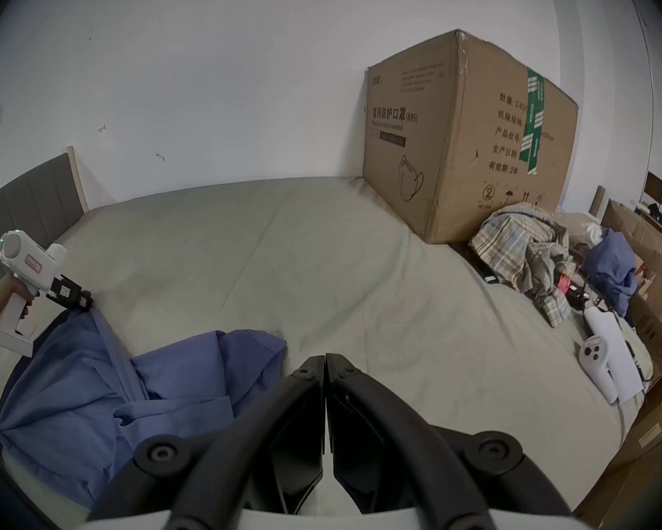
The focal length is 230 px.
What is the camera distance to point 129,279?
380 millimetres

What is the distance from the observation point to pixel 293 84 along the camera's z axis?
29.29 inches

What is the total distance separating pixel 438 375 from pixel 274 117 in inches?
39.25

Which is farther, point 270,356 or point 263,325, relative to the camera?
point 263,325

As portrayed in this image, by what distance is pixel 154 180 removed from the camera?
843 mm

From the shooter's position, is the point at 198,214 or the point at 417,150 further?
the point at 198,214

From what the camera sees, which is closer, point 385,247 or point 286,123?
point 385,247

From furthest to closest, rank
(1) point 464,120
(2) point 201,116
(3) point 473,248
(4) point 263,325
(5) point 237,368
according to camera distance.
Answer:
(2) point 201,116
(3) point 473,248
(1) point 464,120
(4) point 263,325
(5) point 237,368

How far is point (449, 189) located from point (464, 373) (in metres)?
0.378

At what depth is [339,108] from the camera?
0.832 meters

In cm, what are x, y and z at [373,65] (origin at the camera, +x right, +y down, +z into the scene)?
(17.8, -82.6, 72.9)

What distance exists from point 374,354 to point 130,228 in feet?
2.612

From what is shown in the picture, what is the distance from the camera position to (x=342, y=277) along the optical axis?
16.47 inches

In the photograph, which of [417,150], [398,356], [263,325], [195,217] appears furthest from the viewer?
[195,217]

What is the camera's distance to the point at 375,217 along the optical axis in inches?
25.14

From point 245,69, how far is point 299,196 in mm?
590

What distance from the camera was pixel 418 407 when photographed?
22.8 cm

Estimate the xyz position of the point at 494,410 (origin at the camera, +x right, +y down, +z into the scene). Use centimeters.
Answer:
(20.4, 18.3, 20.9)

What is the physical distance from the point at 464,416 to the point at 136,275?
2.042 feet

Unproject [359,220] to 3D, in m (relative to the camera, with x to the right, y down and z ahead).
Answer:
(0.078, -0.118, 0.614)

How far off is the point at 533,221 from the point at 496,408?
0.454 m

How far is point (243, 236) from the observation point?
0.531m

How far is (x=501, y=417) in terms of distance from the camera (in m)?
0.198
